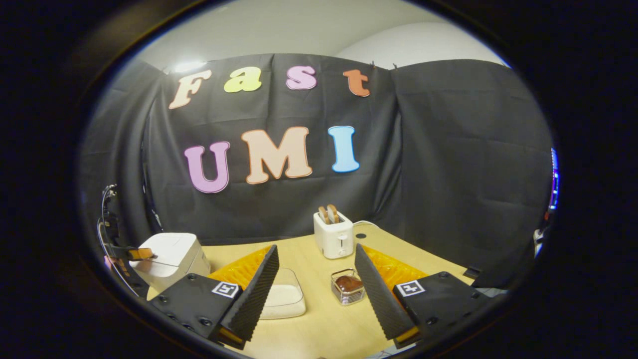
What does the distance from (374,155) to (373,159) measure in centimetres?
2.9

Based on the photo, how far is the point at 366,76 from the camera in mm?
940

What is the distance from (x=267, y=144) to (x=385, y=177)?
2.372ft

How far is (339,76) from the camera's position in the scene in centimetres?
87.1

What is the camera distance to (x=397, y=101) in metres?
0.99

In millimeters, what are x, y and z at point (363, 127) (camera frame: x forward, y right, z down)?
(919, 280, -401)

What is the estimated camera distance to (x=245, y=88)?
0.65m

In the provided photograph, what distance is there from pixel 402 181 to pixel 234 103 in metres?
1.20

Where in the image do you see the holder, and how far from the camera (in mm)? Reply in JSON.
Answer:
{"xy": [348, 289], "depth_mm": 310}

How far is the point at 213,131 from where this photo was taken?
2.081ft

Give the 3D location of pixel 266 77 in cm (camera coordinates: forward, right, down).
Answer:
(69.0, -30.2, -69.5)

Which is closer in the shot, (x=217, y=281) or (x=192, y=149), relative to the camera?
(x=217, y=281)

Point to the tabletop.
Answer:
(319,329)

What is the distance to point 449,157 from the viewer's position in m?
0.71

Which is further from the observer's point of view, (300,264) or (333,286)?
(300,264)

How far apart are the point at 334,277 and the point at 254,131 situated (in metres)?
0.79

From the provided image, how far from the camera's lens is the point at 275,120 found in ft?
2.49

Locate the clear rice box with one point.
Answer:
(281, 298)

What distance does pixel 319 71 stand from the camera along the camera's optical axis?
0.82 metres
